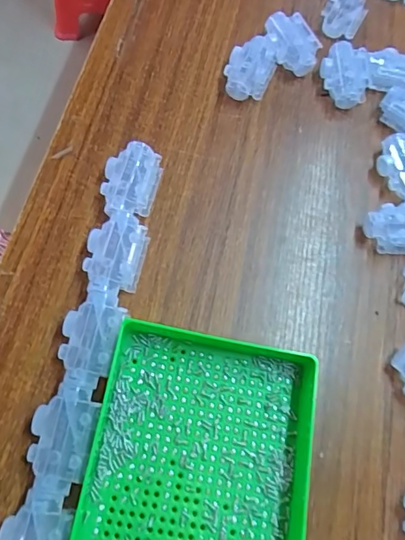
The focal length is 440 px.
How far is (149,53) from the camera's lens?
43.3cm

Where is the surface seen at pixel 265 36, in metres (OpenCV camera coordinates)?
(0.064, -0.239, 0.433)

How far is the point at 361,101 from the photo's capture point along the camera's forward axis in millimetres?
445

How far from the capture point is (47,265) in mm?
364

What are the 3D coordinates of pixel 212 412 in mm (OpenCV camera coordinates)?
(7, 104, 335)

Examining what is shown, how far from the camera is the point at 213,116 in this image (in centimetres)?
42.4

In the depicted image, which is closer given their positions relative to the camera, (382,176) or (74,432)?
(74,432)

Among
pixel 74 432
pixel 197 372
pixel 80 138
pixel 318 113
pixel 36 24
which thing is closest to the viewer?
pixel 74 432

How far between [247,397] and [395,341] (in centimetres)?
14.0

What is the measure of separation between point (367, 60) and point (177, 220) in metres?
0.266

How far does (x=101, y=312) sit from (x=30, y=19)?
135.1 centimetres

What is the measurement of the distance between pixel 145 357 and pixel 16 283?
122 millimetres

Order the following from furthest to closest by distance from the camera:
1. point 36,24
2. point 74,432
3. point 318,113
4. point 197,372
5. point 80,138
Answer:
point 36,24 → point 318,113 → point 80,138 → point 197,372 → point 74,432

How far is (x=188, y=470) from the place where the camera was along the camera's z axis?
1.054 ft

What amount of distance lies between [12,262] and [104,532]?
0.210 meters

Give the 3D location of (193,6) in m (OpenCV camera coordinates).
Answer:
(-0.010, -0.288, 0.460)

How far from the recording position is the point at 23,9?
4.278ft

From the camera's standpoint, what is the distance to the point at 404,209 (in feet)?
1.288

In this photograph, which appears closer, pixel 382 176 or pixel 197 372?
pixel 197 372

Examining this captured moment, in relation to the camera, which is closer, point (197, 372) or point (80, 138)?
point (197, 372)

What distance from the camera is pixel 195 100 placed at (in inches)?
16.77

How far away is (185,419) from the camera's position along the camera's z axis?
33.1 cm

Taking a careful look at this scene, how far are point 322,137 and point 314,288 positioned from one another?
159mm
